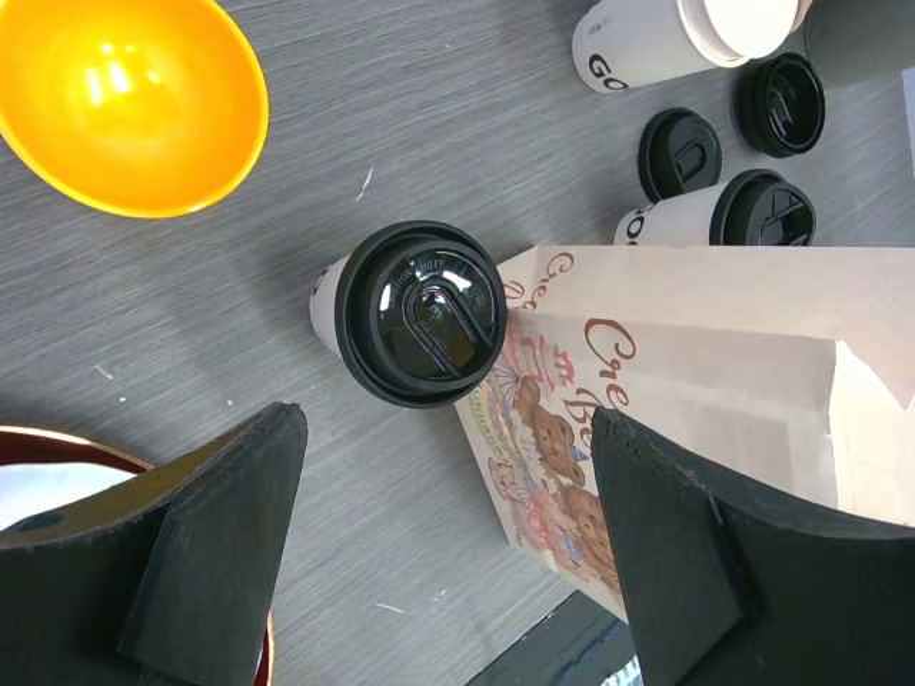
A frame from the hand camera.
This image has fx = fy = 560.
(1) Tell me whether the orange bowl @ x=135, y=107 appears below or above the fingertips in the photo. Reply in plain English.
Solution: The orange bowl @ x=135, y=107 appears above the fingertips in the photo.
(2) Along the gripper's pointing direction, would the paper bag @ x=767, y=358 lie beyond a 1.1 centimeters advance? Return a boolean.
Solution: True
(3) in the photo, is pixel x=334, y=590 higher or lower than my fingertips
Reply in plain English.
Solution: In the photo, pixel x=334, y=590 appears lower than the fingertips.
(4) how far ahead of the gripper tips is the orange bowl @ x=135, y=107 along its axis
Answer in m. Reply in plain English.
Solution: Looking down the gripper's axis, the fingertips are behind the orange bowl @ x=135, y=107 by 0.191 meters.
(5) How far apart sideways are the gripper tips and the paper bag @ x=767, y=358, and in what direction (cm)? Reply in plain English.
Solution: The TCP must translate sideways to align with the paper bag @ x=767, y=358, by 9.9 centimeters to the right.
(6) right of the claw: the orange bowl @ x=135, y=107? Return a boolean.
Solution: False
